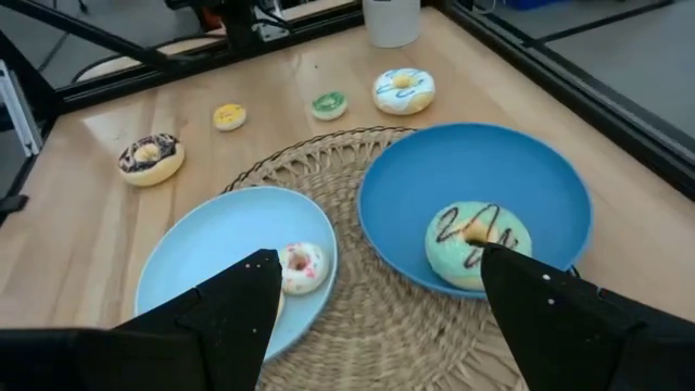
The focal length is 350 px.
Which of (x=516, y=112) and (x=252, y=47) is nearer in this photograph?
(x=516, y=112)

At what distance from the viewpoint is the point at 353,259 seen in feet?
1.055

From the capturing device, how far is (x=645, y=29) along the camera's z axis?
1.957 meters

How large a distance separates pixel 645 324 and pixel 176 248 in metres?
0.366

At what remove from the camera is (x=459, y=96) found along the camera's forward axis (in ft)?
1.522

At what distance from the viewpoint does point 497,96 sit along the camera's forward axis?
452 mm

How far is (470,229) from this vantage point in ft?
0.926

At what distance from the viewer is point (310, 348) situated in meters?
0.274

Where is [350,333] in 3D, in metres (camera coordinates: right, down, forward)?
(0.000, 0.107, 0.277)

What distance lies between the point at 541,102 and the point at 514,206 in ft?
0.622

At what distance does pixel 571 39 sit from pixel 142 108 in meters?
2.295

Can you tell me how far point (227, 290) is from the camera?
7.2 cm

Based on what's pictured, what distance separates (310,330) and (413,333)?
0.082 metres

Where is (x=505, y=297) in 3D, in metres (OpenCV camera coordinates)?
(0.041, 0.026, 0.092)

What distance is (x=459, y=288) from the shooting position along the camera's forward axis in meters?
0.266

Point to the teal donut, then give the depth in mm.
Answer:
[474,243], 274 mm

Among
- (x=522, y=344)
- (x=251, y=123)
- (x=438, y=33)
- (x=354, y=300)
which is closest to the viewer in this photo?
(x=522, y=344)

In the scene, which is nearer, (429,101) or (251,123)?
(429,101)
